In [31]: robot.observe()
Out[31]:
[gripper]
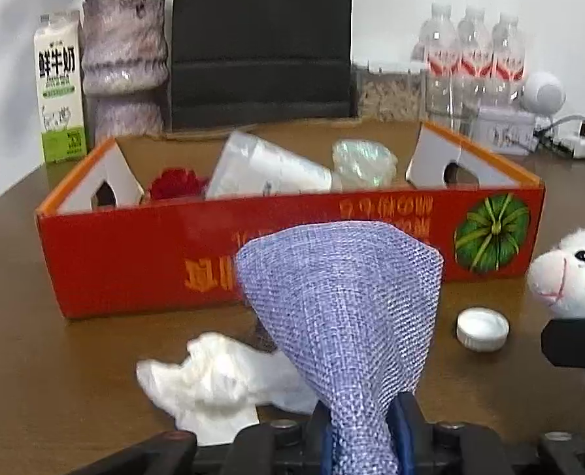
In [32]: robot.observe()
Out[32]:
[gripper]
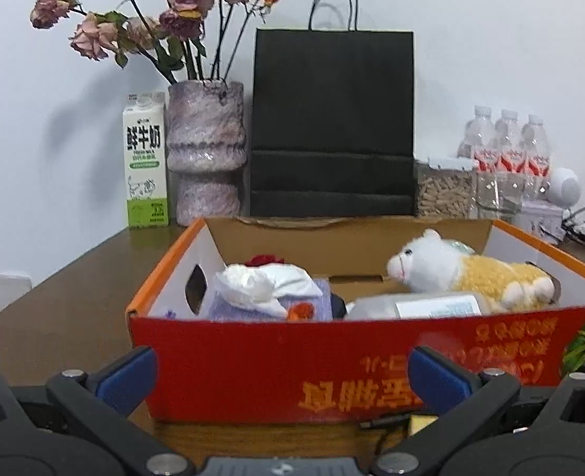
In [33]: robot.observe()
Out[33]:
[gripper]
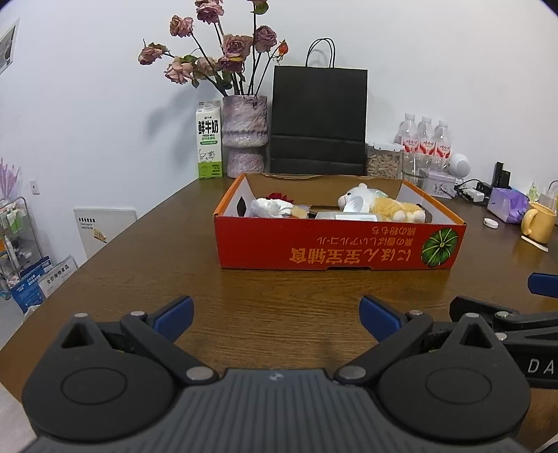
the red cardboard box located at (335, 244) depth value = 0.30 metres.
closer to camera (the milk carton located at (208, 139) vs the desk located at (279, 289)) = The desk.
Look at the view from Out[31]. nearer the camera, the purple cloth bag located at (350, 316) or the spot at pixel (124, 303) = The purple cloth bag located at (350, 316).
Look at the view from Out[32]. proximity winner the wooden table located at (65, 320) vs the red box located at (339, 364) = The red box.
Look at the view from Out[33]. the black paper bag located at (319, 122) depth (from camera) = 0.64 metres.
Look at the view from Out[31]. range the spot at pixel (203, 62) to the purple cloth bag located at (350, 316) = 0.60 metres.
